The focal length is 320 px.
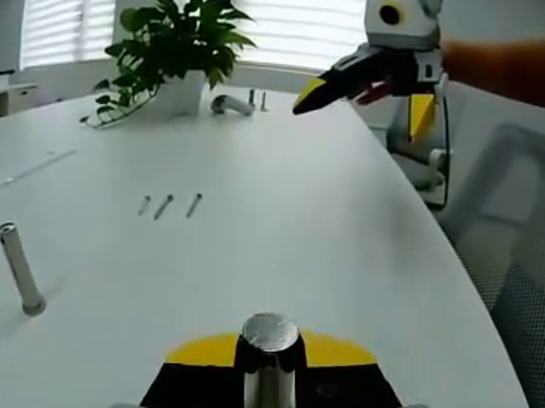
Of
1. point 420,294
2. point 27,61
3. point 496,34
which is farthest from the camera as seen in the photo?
point 27,61

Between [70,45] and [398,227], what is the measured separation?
3.646 metres

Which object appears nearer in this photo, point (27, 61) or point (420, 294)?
point (420, 294)

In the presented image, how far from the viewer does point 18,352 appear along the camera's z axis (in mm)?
126

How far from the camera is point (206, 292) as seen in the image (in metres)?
0.213

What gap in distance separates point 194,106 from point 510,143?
0.789m

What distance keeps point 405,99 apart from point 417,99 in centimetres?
179.4

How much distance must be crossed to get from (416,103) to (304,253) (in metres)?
0.162

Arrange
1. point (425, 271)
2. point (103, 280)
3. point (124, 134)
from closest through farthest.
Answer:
point (103, 280)
point (425, 271)
point (124, 134)

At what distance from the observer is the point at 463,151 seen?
2.143 m

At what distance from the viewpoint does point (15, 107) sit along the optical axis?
2.140 m

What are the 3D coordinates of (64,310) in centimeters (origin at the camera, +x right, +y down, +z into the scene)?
(-13.9, 7.3, 16.9)

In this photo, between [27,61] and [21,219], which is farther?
[27,61]

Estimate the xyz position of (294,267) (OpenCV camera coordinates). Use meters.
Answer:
(0.018, 0.052, 0.255)

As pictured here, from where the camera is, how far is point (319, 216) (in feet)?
1.131

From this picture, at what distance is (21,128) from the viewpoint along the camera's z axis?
0.602 metres

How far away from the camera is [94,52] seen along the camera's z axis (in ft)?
8.389

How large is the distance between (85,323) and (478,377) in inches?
10.11

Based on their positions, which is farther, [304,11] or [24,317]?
[304,11]

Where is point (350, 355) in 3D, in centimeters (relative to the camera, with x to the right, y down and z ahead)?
(2.5, 4.8, 9.0)

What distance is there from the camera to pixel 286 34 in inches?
84.99

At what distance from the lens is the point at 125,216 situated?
11.55 inches

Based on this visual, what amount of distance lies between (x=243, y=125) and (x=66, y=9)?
10.994 ft
